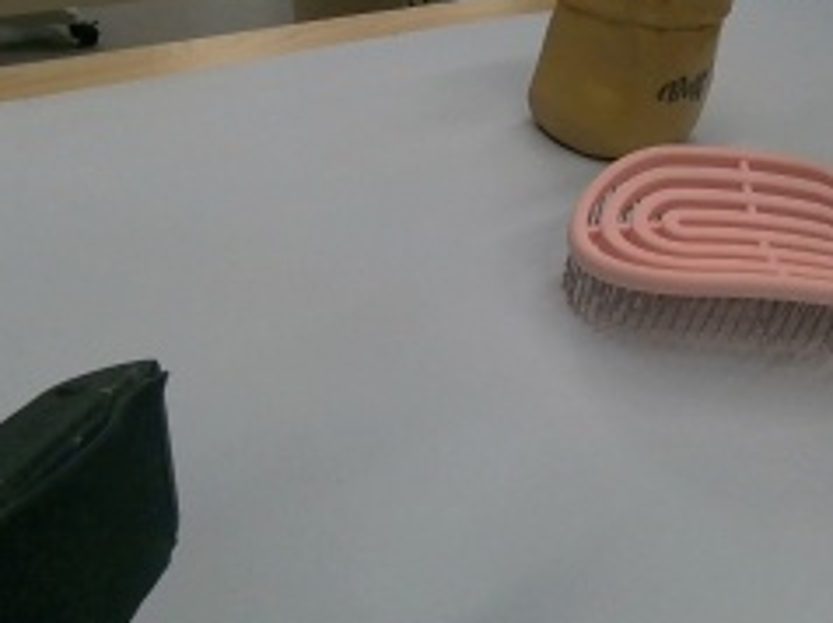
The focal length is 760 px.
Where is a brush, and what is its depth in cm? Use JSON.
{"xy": [736, 246], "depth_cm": 23.7}
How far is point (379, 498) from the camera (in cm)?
19.1
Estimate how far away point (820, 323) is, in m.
0.244
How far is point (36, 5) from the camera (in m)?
1.238
